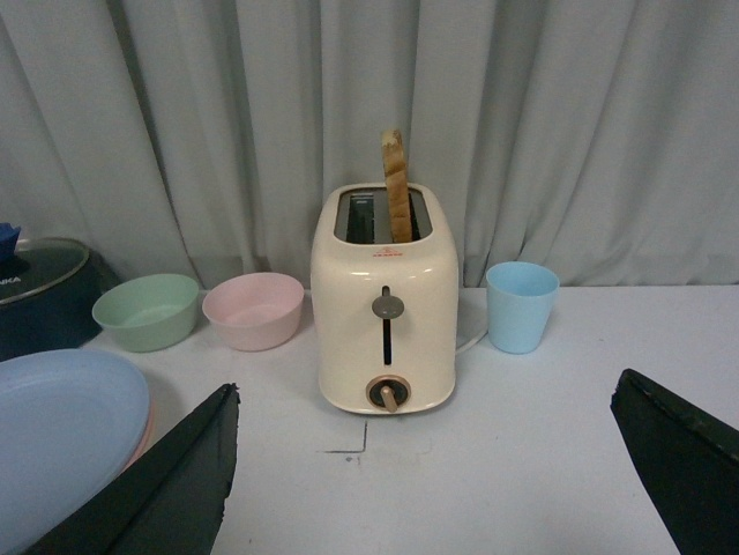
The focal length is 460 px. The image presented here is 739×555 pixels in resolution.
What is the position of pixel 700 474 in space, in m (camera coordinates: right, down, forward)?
(0.054, 0.031, 0.074)

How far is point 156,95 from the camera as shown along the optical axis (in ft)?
1.628

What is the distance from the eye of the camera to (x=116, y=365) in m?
0.458

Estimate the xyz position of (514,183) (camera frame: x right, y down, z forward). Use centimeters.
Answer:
(16.8, -11.7, 53.6)

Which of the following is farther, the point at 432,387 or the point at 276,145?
the point at 276,145

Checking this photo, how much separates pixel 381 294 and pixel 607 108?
1.099 ft

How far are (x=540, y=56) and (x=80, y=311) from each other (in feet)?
1.904

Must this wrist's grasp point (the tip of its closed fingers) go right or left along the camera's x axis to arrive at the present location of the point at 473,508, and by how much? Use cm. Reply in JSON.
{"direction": "right", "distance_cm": 7.3}

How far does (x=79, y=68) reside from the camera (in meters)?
0.466

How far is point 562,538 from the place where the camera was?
1.101 ft

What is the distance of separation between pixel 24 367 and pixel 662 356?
678 mm

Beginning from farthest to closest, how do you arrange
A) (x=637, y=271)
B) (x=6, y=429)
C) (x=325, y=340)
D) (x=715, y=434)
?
(x=637, y=271), (x=6, y=429), (x=325, y=340), (x=715, y=434)

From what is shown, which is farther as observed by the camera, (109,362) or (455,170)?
(455,170)

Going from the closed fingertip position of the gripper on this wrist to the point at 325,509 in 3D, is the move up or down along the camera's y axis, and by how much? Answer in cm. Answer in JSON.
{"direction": "down", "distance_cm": 15.3}

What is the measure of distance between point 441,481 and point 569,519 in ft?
0.326

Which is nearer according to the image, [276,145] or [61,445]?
[61,445]

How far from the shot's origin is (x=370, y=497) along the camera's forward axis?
363 mm

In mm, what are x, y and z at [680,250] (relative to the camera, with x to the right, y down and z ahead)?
(396, -42, 581)

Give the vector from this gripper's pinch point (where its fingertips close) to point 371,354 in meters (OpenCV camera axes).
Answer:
(-0.007, 0.038, 0.289)

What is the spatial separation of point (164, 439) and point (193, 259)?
22.36 inches

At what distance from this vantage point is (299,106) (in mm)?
486

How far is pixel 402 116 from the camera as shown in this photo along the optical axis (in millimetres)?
500

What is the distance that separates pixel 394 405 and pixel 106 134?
1.398 ft

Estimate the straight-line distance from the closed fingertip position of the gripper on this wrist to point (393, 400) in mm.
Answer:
314

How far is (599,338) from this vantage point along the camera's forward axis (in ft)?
1.760

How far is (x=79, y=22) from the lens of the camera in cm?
44.4

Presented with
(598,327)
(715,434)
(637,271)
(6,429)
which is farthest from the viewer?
(637,271)
